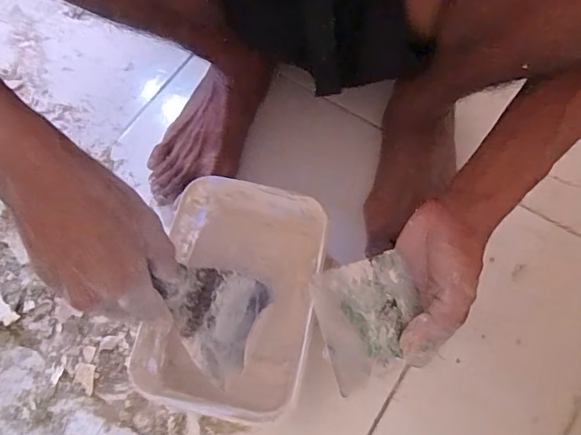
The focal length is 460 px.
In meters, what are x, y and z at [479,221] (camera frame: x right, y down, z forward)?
(0.137, 0.003, 0.336)

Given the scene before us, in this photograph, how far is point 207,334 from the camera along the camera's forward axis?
37.2 centimetres

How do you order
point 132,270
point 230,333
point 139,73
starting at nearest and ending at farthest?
point 132,270, point 230,333, point 139,73

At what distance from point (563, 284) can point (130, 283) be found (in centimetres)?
41.6

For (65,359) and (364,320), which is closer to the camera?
(364,320)

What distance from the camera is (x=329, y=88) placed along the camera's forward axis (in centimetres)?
45.0

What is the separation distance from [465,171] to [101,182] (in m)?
0.266

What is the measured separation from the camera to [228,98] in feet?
1.567

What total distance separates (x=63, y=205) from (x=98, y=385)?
26.3cm

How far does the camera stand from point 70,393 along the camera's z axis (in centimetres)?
43.9

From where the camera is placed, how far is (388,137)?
48.3 cm

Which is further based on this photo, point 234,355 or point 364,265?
point 234,355

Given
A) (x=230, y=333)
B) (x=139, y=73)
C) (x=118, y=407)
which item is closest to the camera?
(x=230, y=333)

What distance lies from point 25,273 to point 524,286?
0.512 metres

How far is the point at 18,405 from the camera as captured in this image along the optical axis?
0.439 meters

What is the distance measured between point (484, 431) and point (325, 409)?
0.473 ft

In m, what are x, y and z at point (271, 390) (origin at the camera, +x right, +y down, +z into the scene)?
(-0.017, 0.155, 0.415)

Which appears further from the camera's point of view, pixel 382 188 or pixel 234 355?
pixel 382 188

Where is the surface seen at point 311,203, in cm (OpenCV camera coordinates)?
(1.9, -1.2, 40.9)

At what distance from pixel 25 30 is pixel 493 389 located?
0.692 metres

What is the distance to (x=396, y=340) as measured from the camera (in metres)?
0.332

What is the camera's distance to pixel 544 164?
334 millimetres

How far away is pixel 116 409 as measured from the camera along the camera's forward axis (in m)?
0.435
